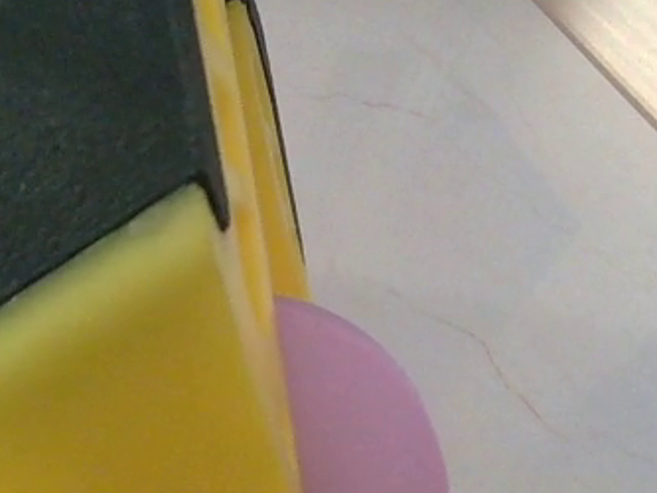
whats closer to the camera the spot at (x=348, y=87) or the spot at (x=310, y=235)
the spot at (x=310, y=235)
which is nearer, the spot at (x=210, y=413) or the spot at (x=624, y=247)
the spot at (x=210, y=413)
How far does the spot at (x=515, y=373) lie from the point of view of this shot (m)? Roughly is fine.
around 0.45 m
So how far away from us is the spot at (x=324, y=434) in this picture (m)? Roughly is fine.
around 0.07 m
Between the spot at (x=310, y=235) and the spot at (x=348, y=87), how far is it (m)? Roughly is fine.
around 0.17 m
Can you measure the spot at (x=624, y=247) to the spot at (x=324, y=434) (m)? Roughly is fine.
around 0.53 m
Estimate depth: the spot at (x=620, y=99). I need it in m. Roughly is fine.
around 0.72 m
